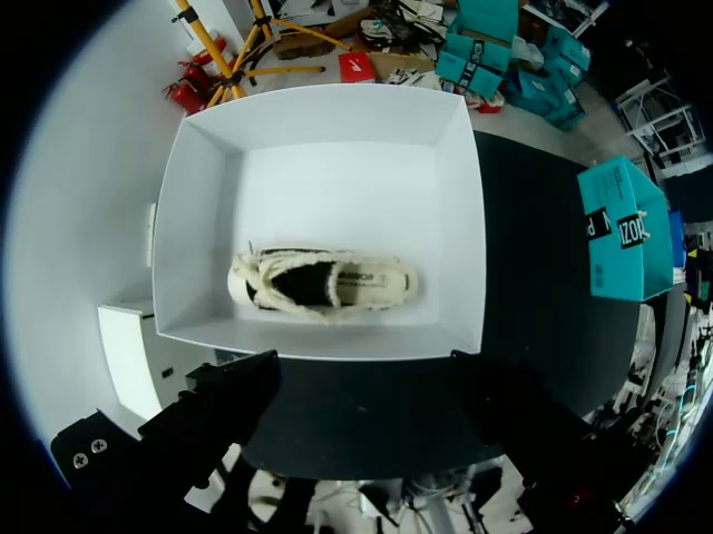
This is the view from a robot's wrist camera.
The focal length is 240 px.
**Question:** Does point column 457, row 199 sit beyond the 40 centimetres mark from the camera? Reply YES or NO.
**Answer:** NO

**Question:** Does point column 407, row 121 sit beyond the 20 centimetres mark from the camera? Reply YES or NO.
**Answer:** YES

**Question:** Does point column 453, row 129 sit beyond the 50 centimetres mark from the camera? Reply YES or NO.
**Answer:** NO

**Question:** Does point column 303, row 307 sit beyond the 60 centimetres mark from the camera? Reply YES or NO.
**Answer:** NO

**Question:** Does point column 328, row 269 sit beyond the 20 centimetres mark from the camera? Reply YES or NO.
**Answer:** YES

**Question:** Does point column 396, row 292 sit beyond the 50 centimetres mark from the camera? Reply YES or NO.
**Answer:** NO

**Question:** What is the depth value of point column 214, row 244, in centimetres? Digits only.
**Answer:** 33.8

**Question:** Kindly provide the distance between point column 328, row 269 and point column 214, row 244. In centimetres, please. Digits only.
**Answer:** 22.1

